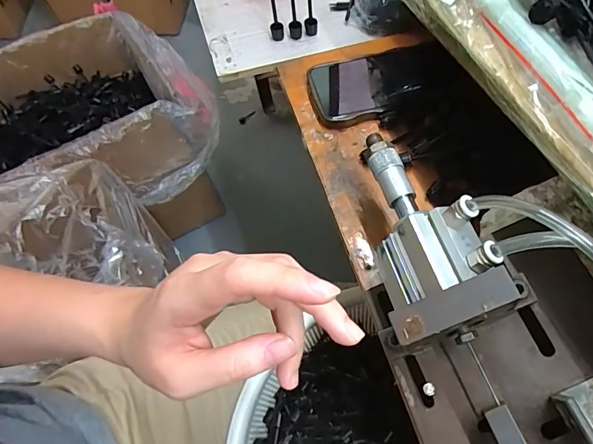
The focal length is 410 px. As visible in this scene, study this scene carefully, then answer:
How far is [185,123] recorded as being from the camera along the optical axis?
851mm

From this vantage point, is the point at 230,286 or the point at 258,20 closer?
the point at 230,286

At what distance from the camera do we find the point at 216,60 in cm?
46.6

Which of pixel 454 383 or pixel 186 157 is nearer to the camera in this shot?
pixel 454 383

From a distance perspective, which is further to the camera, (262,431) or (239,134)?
(239,134)

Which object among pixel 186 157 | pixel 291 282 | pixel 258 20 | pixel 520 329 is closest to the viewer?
pixel 291 282

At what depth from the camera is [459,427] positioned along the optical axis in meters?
0.265

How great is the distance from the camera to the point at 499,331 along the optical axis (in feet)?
0.890

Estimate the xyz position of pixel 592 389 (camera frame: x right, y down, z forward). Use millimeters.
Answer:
(178, 101, 237)

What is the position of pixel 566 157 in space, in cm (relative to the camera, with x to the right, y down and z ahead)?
(15.2, -3.6, 21.5)

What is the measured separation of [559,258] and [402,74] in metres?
0.385

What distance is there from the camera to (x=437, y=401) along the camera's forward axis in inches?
10.80

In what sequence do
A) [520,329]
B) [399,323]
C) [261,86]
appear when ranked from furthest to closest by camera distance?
[261,86] > [520,329] > [399,323]

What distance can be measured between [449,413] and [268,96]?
1.148 metres

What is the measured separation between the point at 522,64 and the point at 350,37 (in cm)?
27.4

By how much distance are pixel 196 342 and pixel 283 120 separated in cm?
115.9

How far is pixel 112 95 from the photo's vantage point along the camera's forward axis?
95.5cm

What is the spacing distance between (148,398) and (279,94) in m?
1.101

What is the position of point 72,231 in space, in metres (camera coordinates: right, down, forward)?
(-0.329, 0.010, 0.664)

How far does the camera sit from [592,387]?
238 millimetres

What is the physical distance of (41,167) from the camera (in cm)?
75.4

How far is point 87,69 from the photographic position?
97.8cm

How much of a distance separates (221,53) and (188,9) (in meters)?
1.188
